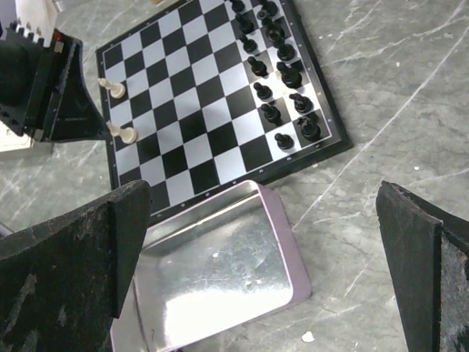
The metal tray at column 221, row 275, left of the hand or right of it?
left
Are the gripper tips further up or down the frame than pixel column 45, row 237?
Up
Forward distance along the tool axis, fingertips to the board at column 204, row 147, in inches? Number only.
8
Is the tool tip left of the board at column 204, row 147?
Nope
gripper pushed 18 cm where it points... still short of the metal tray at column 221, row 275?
Nope
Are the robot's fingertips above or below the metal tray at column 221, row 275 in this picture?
Above
